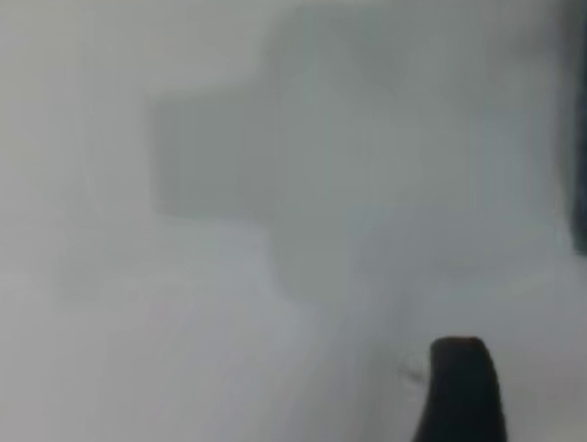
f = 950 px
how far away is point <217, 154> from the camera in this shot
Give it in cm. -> 17 cm
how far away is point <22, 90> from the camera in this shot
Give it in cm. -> 17 cm
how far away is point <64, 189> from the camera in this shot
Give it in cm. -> 18 cm
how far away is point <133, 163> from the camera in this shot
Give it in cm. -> 17 cm
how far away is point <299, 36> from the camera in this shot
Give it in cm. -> 16 cm
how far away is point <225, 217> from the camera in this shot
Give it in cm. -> 18 cm
